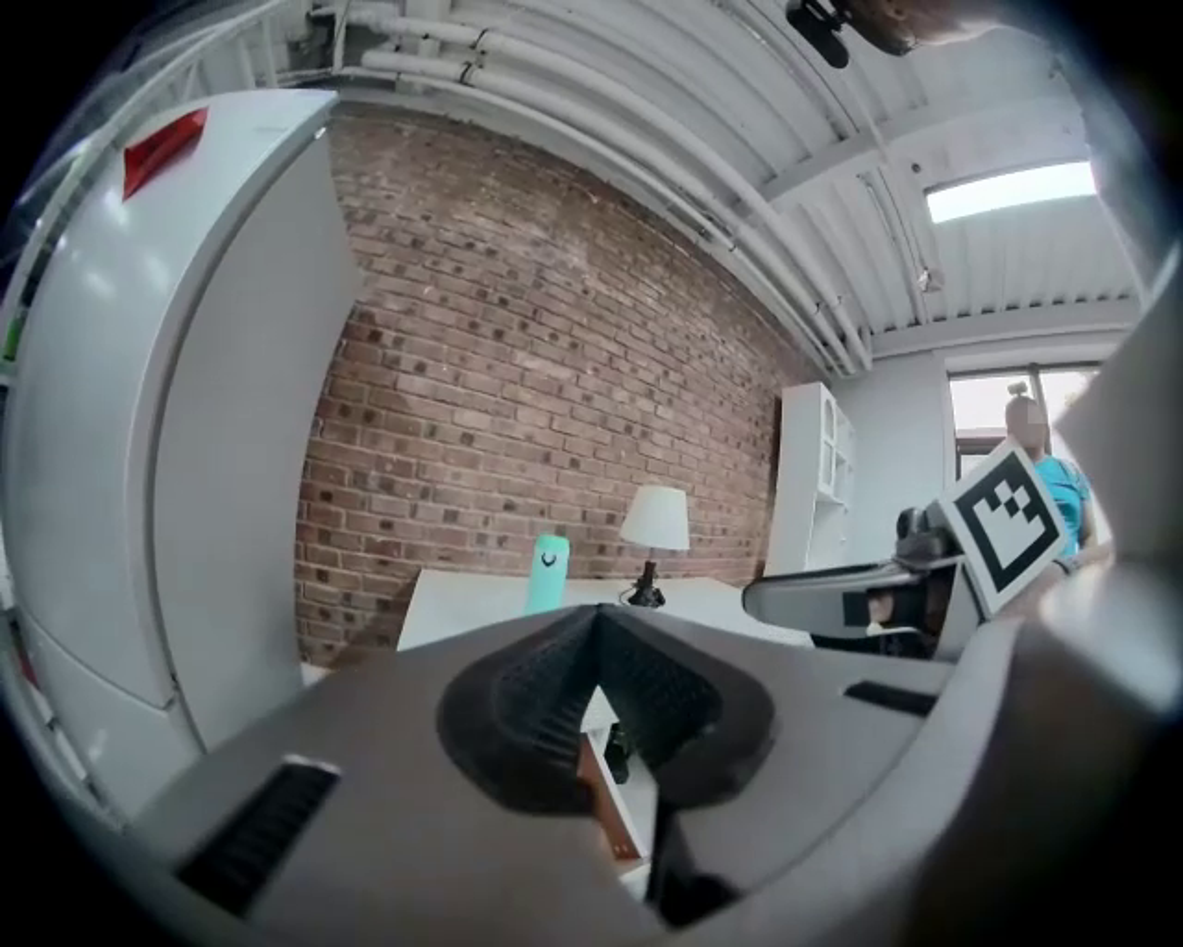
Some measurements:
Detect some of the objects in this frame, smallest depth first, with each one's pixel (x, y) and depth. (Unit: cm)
- turquoise bottle: [551, 552]; 43.7 cm
- table lamp: [657, 516]; 74.6 cm
- white shelf cabinet: [816, 452]; 133.3 cm

